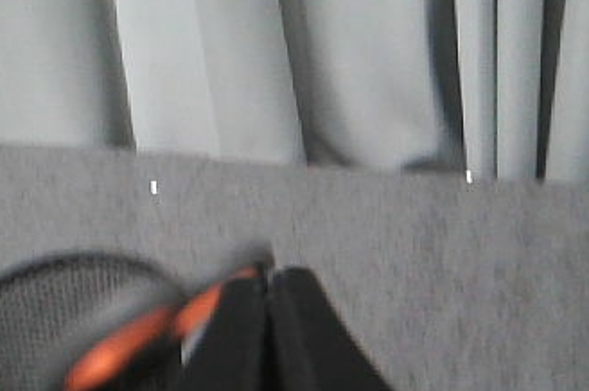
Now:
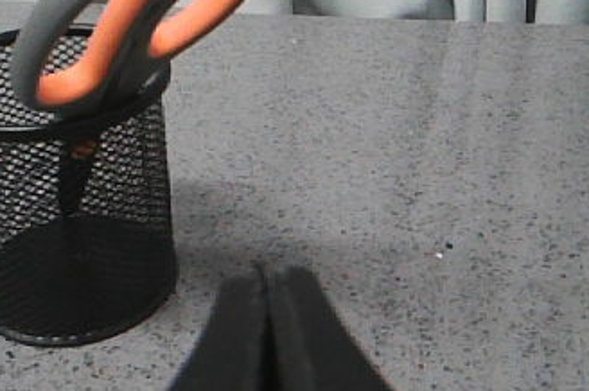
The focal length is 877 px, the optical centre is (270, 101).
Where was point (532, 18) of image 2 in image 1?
[542, 171]
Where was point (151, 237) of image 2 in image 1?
out of view
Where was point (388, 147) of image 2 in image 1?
[402, 335]
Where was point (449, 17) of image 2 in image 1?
[460, 167]
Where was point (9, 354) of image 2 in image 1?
out of view
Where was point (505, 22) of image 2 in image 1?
[516, 178]
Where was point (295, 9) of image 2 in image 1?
[309, 156]
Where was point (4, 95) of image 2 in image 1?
[27, 319]
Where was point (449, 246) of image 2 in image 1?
out of view
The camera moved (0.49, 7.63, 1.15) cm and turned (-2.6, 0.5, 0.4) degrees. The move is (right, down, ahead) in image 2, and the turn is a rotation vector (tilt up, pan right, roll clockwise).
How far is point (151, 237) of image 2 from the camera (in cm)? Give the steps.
Same point in image 1: out of view, so can't triangulate
Depth ≈ 33.6 cm
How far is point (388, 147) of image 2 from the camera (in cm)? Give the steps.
Same point in image 1: (402, 335)
Lens distortion: small
With the camera's turn undone = (402, 335) rotated by (2.6, -0.5, -0.4) degrees = (394, 292)
Parallax in y = 292 − 147 = 145 px
Pixels from centre = 292 − 101 = 191 px
Depth = (focal length × move down − pixels from centre × move ahead) / parallax = (877 × 7.63 − 191 × 1.15) / 145 = (6691.51 − 219.65) / 145 = 6471.86 / 145 = 44.6 cm
